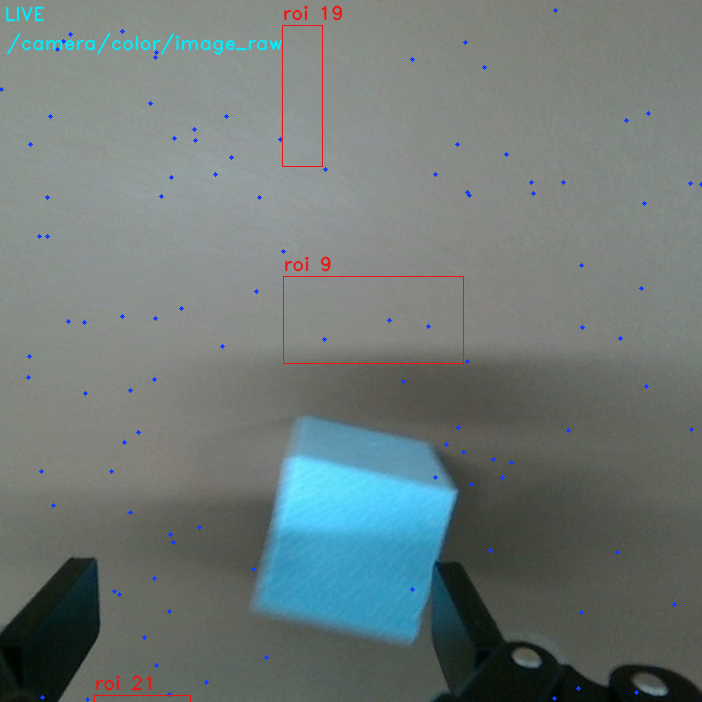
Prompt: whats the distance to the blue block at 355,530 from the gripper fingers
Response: Around 3.5cm.

